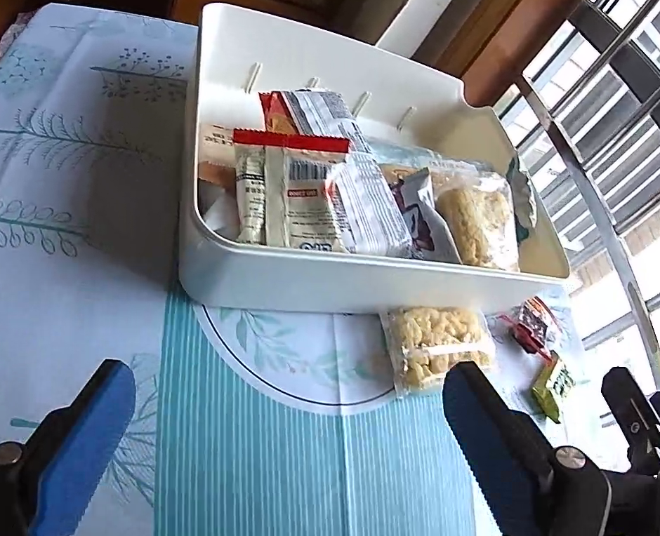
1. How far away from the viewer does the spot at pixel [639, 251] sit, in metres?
I'd estimate 0.490 metres.
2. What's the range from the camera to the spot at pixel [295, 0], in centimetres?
The depth is 79.2 centimetres.
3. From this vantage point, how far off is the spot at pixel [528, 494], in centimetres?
6.7 centimetres from the camera.
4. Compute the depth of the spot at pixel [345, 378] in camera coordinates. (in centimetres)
The spot at pixel [345, 378] sits about 29.0 centimetres away.
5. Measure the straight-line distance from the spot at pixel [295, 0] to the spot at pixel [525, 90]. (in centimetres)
Best guess: 50.7 centimetres.
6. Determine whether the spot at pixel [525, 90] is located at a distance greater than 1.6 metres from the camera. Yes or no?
no
